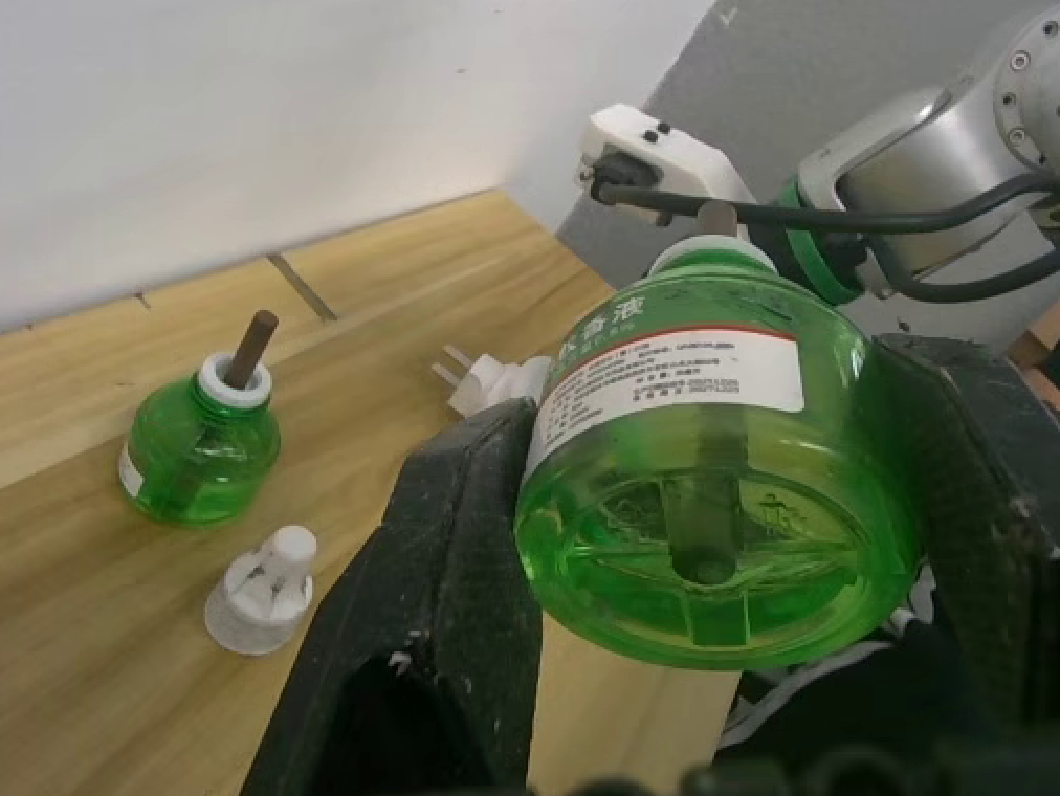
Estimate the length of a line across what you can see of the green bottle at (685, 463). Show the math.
Real span ≈ 4.0 cm
Opposite edges: (521, 502), (884, 417)
Apparent span = sqrt((884 - 521)^2 + (502 - 417)^2) = 373 px
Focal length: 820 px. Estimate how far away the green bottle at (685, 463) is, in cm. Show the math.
Depth = focal length * real span / apparent span = 820 * 4.0 / 373 = 8.8 cm
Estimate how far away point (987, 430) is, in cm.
7.2
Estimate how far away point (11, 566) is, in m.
0.202
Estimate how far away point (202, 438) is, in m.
0.222
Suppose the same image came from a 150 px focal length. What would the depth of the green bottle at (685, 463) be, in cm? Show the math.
Depth = focal length * real span / apparent span = 150 * 4.0 / 373 = 1.6 cm
